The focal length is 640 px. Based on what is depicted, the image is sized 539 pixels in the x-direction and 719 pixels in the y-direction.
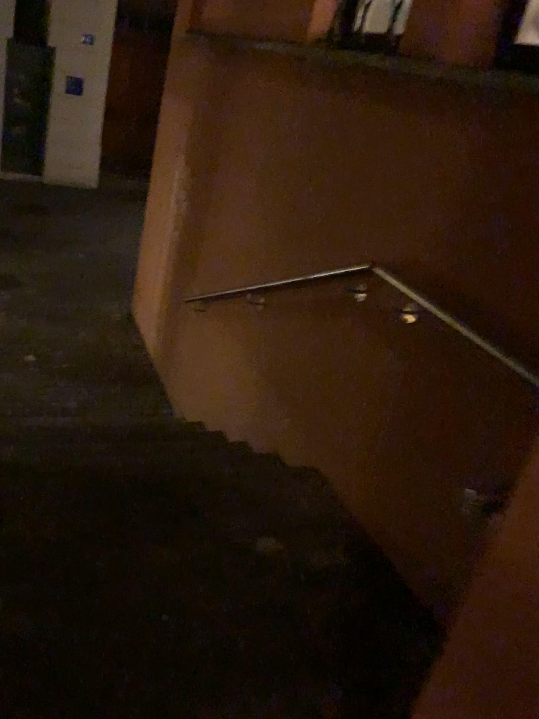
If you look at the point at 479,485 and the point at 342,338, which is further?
the point at 342,338

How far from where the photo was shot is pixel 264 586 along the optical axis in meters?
1.91

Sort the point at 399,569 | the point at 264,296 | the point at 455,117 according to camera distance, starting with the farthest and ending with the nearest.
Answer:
the point at 264,296 > the point at 399,569 > the point at 455,117

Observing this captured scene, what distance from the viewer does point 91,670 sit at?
59.9 inches

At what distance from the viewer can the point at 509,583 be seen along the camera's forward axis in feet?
2.71

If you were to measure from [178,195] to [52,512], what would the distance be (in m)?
3.08

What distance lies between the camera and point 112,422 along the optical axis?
3612mm

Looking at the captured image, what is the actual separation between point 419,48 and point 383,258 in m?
0.78

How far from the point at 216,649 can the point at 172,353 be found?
9.86ft

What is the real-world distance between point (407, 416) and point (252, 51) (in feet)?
7.65

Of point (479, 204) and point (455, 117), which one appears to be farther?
point (455, 117)

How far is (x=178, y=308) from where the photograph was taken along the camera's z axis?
4.39 metres

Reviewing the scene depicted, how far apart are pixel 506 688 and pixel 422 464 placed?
116 centimetres

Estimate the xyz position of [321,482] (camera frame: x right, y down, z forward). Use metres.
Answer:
(0.20, 0.48, 2.52)

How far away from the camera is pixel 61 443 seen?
2.98m

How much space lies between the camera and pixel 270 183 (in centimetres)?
314

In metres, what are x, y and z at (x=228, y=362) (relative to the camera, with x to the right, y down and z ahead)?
(-0.23, 0.02, 3.52)

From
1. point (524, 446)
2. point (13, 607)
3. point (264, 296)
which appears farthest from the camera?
point (264, 296)

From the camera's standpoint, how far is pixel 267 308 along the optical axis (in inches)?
122

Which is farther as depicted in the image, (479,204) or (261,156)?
(261,156)

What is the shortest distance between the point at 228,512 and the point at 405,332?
86 centimetres

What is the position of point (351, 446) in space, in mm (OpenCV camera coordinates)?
(300, 318, 2343)

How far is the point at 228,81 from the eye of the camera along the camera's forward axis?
3.75m
